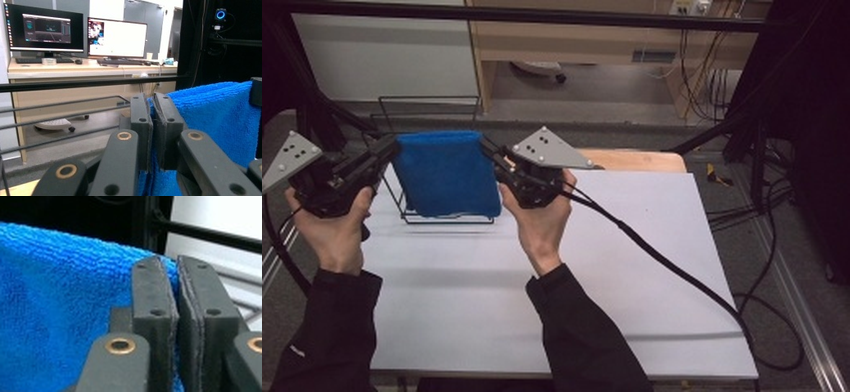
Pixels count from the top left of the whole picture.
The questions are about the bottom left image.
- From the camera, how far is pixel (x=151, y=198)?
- 1.43 metres
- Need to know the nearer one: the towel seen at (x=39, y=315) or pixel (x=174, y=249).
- the towel seen at (x=39, y=315)
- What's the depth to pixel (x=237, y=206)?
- 1.49 metres
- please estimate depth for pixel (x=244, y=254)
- 1.53 metres
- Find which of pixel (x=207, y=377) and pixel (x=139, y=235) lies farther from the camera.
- pixel (x=139, y=235)
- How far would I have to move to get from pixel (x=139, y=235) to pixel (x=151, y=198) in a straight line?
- 0.16 metres
